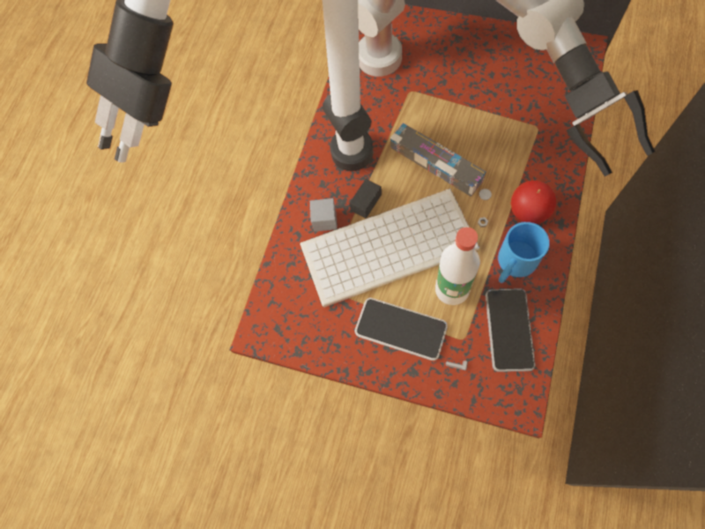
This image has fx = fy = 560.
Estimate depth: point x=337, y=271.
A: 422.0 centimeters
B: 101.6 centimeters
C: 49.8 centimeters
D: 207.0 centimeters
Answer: B: 101.6 centimeters
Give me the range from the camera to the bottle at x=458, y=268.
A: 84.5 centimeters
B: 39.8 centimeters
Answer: A: 84.5 centimeters
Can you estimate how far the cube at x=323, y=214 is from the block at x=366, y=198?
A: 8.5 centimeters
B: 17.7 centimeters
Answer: A: 8.5 centimeters
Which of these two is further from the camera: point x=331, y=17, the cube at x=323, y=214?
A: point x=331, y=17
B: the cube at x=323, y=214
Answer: B: the cube at x=323, y=214
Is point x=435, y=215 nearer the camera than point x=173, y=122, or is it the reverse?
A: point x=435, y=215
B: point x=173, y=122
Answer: A: point x=435, y=215
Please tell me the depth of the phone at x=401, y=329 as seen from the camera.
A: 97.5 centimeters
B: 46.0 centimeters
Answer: A: 97.5 centimeters
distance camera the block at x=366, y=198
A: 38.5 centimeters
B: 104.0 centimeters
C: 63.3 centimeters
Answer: B: 104.0 centimeters
